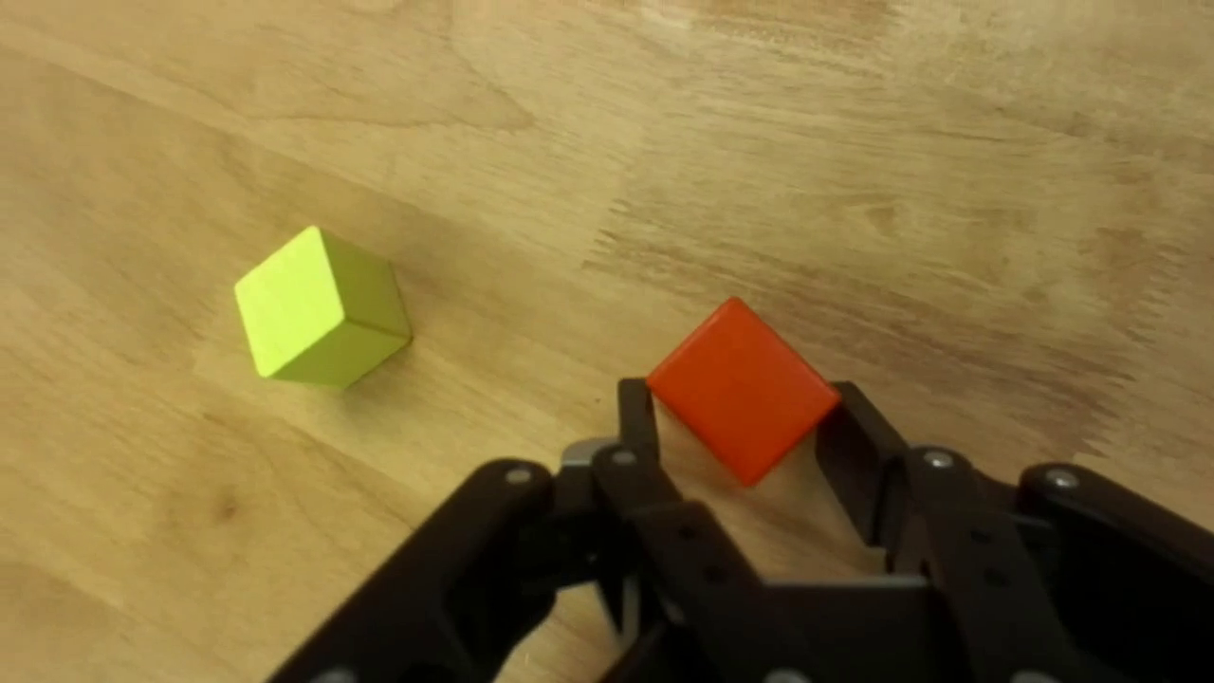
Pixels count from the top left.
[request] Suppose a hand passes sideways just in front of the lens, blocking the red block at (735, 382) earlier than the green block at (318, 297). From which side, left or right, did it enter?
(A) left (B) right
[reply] B
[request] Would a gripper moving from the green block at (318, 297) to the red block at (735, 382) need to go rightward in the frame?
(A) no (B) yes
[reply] B
